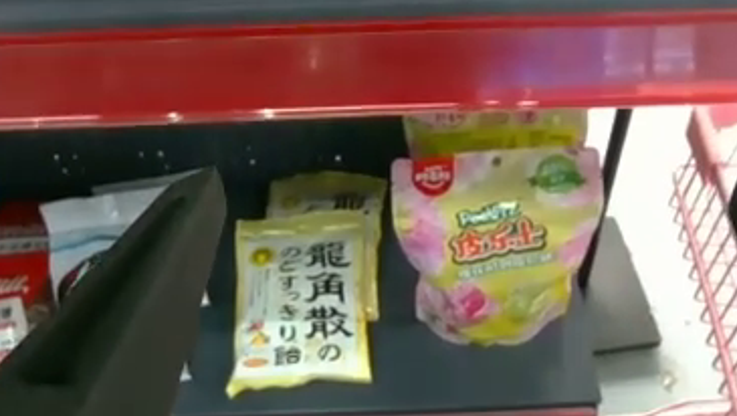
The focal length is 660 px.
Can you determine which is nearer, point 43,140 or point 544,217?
point 544,217

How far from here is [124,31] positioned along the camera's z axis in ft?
0.931

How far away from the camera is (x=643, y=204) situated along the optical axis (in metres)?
1.330

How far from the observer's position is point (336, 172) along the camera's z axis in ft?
2.478

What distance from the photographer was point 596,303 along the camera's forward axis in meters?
1.194

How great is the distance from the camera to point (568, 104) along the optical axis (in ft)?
0.947

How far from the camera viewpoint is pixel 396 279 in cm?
70.2

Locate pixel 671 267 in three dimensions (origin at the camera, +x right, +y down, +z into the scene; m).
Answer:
(0.590, 0.117, 1.243)

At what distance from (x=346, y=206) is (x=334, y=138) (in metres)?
0.080

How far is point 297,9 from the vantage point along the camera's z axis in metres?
0.278

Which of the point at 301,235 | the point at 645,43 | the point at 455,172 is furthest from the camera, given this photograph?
the point at 301,235

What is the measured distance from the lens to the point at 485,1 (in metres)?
0.275

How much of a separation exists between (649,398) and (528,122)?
71.0cm

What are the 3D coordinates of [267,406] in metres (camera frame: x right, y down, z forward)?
(-0.092, 0.183, 0.612)

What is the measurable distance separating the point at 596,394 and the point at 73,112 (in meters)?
0.507

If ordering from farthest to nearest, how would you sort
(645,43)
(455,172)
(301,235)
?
(301,235)
(455,172)
(645,43)

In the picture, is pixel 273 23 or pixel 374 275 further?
pixel 374 275

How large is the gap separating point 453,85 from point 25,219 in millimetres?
636

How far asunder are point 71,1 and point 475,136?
0.393m

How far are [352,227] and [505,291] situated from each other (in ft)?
0.595

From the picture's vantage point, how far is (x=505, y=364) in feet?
2.063

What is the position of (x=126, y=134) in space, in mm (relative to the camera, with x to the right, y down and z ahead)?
(-266, -81, 752)

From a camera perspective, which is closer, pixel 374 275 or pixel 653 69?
pixel 653 69
